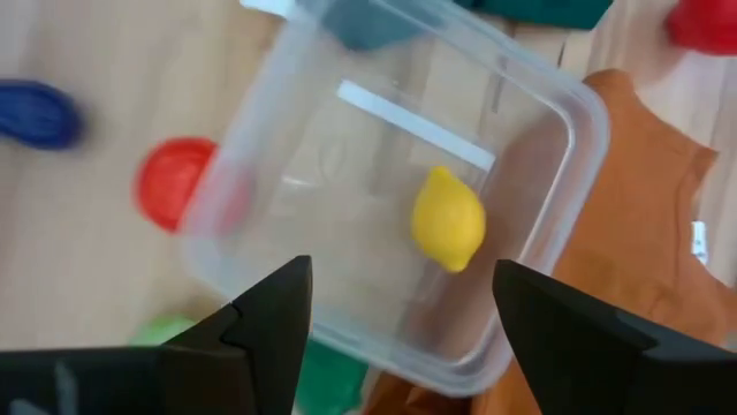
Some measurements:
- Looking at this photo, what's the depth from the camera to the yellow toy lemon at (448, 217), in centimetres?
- 21.7 centimetres
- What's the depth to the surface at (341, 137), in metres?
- 0.242 metres
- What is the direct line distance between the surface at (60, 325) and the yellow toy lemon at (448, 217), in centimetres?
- 23.6 centimetres
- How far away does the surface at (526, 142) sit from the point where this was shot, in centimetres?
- 25.0 centimetres
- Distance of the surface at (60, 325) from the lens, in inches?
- 8.6 inches
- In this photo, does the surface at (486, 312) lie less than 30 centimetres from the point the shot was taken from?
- yep
